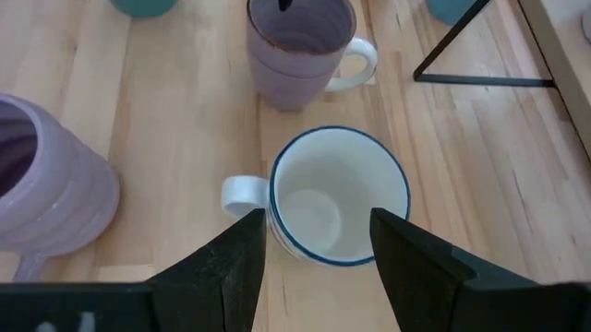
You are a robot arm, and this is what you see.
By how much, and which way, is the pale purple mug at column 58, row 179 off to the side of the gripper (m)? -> left by 0.145
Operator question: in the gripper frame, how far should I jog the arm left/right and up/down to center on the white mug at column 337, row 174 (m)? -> right by 0.025; down by 0.035
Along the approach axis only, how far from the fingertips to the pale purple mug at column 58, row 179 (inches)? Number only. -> 2.4
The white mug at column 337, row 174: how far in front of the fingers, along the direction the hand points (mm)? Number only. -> 129
